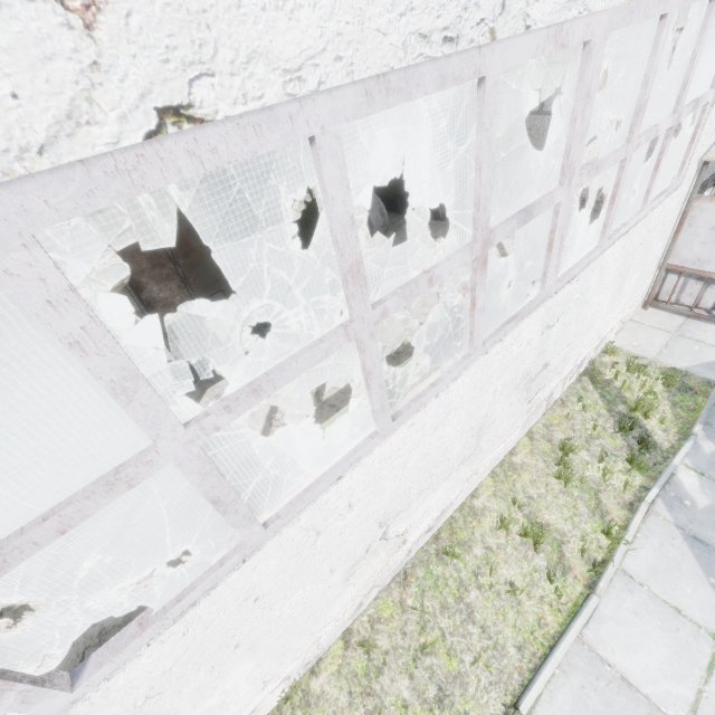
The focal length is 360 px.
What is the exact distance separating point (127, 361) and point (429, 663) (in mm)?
4621

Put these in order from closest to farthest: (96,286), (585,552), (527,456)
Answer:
(585,552) < (527,456) < (96,286)

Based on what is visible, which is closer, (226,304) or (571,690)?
(571,690)

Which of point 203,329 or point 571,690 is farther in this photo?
point 203,329

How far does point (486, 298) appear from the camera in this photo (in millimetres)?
8859

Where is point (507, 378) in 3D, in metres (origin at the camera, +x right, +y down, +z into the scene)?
(1.84, 0.25, 4.39)

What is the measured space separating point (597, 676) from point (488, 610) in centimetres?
112

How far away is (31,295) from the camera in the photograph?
4.03ft

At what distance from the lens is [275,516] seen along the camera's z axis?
267 centimetres

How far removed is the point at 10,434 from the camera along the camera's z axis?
26.8 feet

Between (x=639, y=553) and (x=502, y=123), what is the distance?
13.1 metres

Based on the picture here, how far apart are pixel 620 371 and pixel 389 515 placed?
17.4ft

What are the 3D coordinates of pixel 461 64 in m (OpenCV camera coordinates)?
(0.58, -1.64, 1.99)

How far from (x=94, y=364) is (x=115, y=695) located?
91.5 inches

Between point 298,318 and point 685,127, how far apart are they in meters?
10.9

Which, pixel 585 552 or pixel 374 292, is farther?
pixel 374 292

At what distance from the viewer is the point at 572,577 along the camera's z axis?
406 centimetres

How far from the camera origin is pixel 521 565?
4586 millimetres

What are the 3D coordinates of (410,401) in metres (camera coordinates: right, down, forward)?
(0.49, 0.40, 3.28)

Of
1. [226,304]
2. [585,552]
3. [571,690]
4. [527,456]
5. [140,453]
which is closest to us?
[140,453]

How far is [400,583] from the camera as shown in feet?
15.3

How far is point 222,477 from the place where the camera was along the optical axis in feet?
7.00

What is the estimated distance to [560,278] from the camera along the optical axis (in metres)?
4.30
